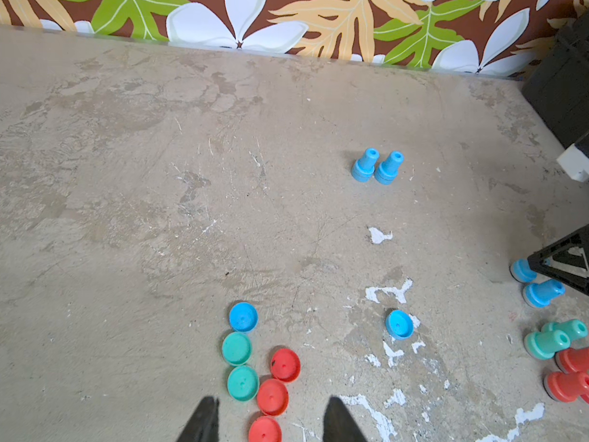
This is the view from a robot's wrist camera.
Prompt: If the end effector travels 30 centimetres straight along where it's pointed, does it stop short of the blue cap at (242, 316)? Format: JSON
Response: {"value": false}

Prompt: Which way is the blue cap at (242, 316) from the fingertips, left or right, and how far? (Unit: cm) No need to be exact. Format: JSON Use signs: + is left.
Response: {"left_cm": 3}

